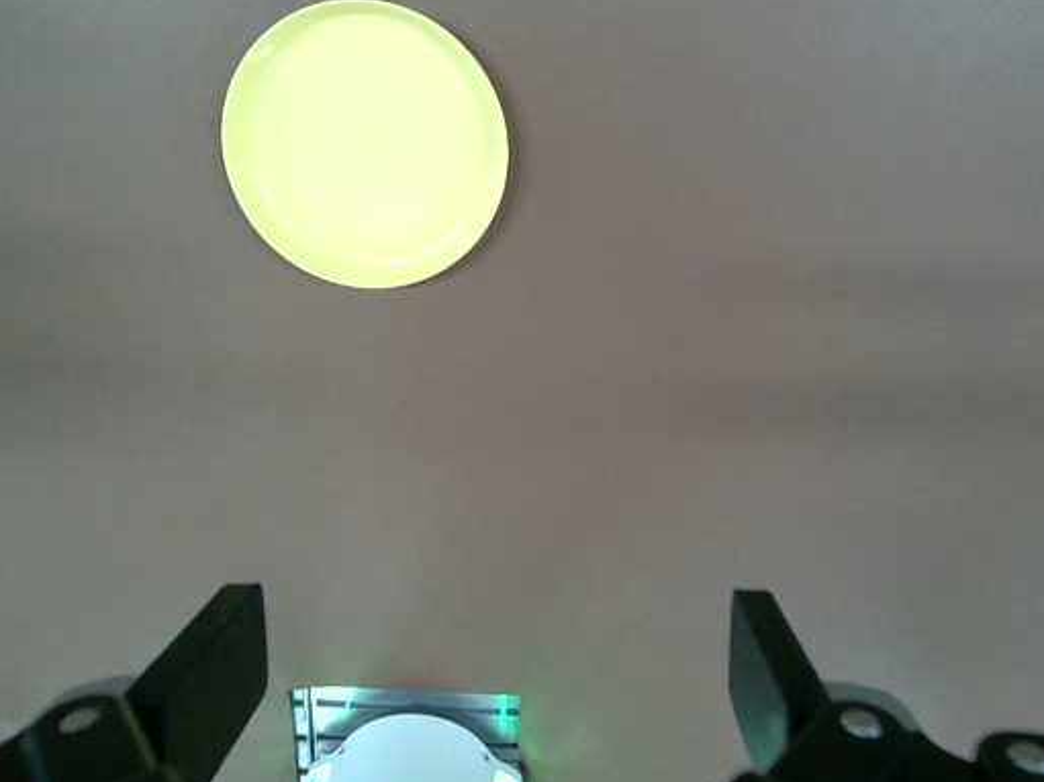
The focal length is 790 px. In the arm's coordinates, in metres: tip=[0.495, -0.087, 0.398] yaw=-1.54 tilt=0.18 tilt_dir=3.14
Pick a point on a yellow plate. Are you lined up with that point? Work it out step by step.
Yellow plate: pixel (364, 139)
Going straight down, the gripper lands at: (539, 237)
Error right in the image ≈ -0.115 m
Error up in the image ≈ 0.069 m
Image right, in the arm's axes = (cos(yaw), sin(yaw)) = (cos(-1.54), sin(-1.54)) = (0.031, -1.000)
Image up, in the arm's axes = (-sin(yaw), cos(yaw)) = (1.000, 0.031)
Move = error right × image right + error up × image up = -0.115 × (0.031, -1.000) + 0.069 × (1.000, 0.031) = (0.065, 0.117) m
Target = tip + move = (0.495, -0.087) + (0.065, 0.117) = (0.560, 0.030) m
Length of the move = √(0.065² + 0.117²) = 0.134 m
Lined up (within 0.02 m)? 0.134 ≥ 0.02, so no
